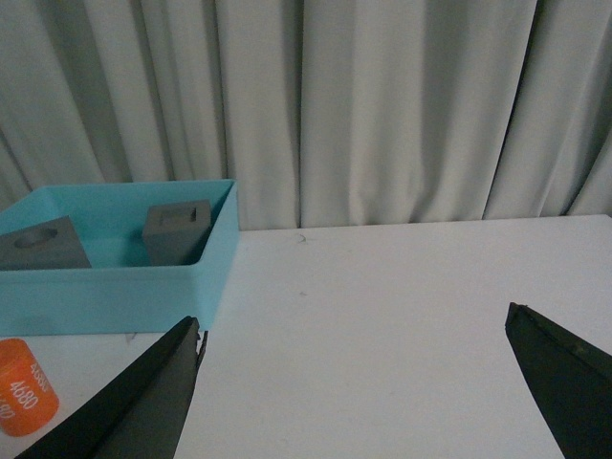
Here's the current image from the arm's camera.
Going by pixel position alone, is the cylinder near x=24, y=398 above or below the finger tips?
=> Below
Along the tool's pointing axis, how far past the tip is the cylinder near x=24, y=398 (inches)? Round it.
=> 6 in
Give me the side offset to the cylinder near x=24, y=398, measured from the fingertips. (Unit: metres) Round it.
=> Left: 0.26 m
